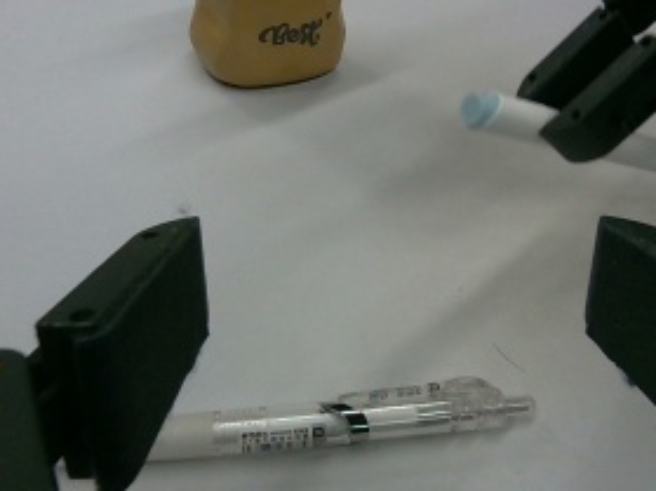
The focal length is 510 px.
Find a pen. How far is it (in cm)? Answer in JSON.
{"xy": [342, 424], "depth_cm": 14.5}
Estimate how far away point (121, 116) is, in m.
0.247
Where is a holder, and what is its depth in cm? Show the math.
Location: (271, 5)
Opposite edges: (193, 7), (339, 7)
Apparent size = 339 − 193 = 146 px
Actual size ≈ 7.4 cm
Distance from the camera = focal length × actual size ÷ apparent size = 510 × 7.4 ÷ 146 = 25.8 cm
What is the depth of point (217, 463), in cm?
14.1
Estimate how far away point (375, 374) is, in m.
0.166
